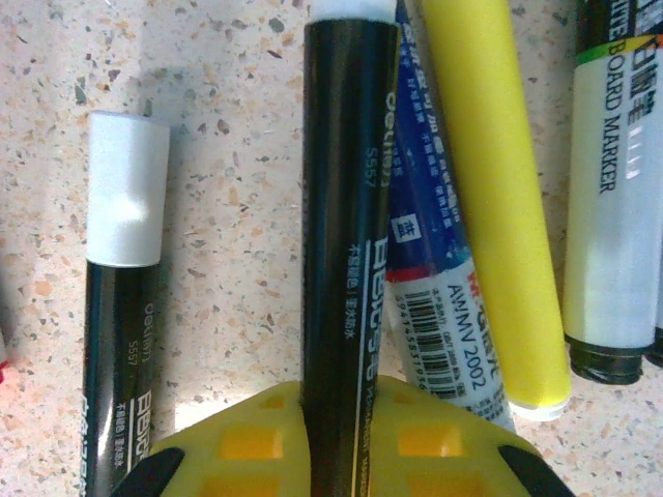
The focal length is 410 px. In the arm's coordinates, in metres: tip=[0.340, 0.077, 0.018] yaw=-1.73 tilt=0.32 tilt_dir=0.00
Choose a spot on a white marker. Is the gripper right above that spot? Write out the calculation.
White marker: at (615, 186)
Spot straight below the gripper: (339, 403)
Offset right in the picture ≈ 0.053 m
Offset up in the picture ≈ 0.048 m
Picture right, in the arm's axes = (cos(yaw), sin(yaw)) = (cos(-1.73), sin(-1.73)) = (-0.159, -0.987)
Picture up, in the arm's axes = (-sin(yaw), cos(yaw)) = (0.987, -0.159)
Move = offset right × picture right + offset up × picture up = 0.053 × (-0.159, -0.987) + 0.048 × (0.987, -0.159) = (0.039, -0.060) m
Target = tip + move = (0.340, 0.077) + (0.039, -0.060) = (0.379, 0.017) m
Distance to move = √(0.039² + (-0.060)²) = 0.072 m
Lined up (within 0.02 m)? 0.072 ≥ 0.02, so no
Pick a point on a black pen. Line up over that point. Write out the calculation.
Black pen: at (347, 228)
Spot straight below the gripper: (339, 403)
Offset right in the picture ≈ 0.003 m
Offset up in the picture ≈ 0.042 m
Picture right, in the arm's axes = (cos(yaw), sin(yaw)) = (cos(-1.73), sin(-1.73)) = (-0.159, -0.987)
Picture up, in the arm's axes = (-sin(yaw), cos(yaw)) = (0.987, -0.159)
Move = offset right × picture right + offset up × picture up = 0.003 × (-0.159, -0.987) + 0.042 × (0.987, -0.159) = (0.041, -0.010) m
Target = tip + move = (0.340, 0.077) + (0.041, -0.010) = (0.381, 0.067) m
Distance to move = √(0.041² + (-0.010)²) = 0.042 m
Lined up to begin with (within 0.02 m)? 0.042 ≥ 0.02, so no
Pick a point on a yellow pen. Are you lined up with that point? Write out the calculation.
Yellow pen: at (483, 156)
Spot straight below the gripper: (339, 403)
Offset right in the picture ≈ 0.028 m
Offset up in the picture ≈ 0.054 m
Picture right, in the arm's axes = (cos(yaw), sin(yaw)) = (cos(-1.73), sin(-1.73)) = (-0.159, -0.987)
Picture up, in the arm's axes = (-sin(yaw), cos(yaw)) = (0.987, -0.159)
Move = offset right × picture right + offset up × picture up = 0.028 × (-0.159, -0.987) + 0.054 × (0.987, -0.159) = (0.049, -0.036) m
Target = tip + move = (0.340, 0.077) + (0.049, -0.036) = (0.389, 0.041) m
Distance to move = √(0.049² + (-0.036)²) = 0.061 m
Lined up (within 0.02 m)? 0.061 ≥ 0.02, so no
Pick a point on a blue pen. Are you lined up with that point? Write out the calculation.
Blue pen: at (425, 238)
Spot straight below the gripper: (339, 403)
Offset right in the picture ≈ 0.017 m
Offset up in the picture ≈ 0.039 m
Picture right, in the arm's axes = (cos(yaw), sin(yaw)) = (cos(-1.73), sin(-1.73)) = (-0.159, -0.987)
Picture up, in the arm's axes = (-sin(yaw), cos(yaw)) = (0.987, -0.159)
Move = offset right × picture right + offset up × picture up = 0.017 × (-0.159, -0.987) + 0.039 × (0.987, -0.159) = (0.036, -0.023) m
Target = tip + move = (0.340, 0.077) + (0.036, -0.023) = (0.376, 0.054) m
Distance to move = √(0.036² + (-0.023)²) = 0.043 m
Lined up (within 0.02 m)? 0.043 ≥ 0.02, so no
